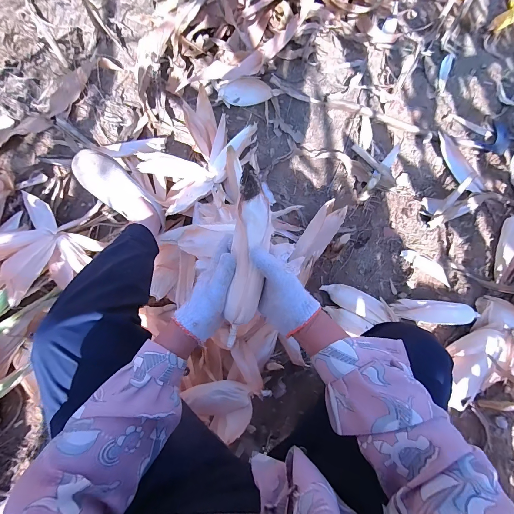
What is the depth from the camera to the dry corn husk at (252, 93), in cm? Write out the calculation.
Edge pixels: (217, 100), (272, 88)
True size across the view ≈ 18.3 cm
Apparent size = √((272 - 217)² + (100 - 88)²) = 56 px
Focal length ≈ 290 px
Distance = focal length × true size / apparent size = 290 × 18.3 / 56 = 94.8 cm
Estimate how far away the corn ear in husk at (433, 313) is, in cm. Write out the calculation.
Edge pixels: (390, 308), (478, 316)
True size across the view ≈ 23.7 cm
Apparent size = √((478 - 390)² + (316 - 308)²) = 88 px
Distance = focal length × true size / apparent size = 290 × 23.7 / 88 = 78.1 cm
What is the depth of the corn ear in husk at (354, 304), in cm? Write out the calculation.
Edge pixels: (325, 285), (396, 320)
True size across the view ≈ 21.5 cm
Apparent size = √((396 - 325)² + (320 - 285)²) = 79 px
Distance = focal length × true size / apparent size = 290 × 21.5 / 79 = 78.9 cm
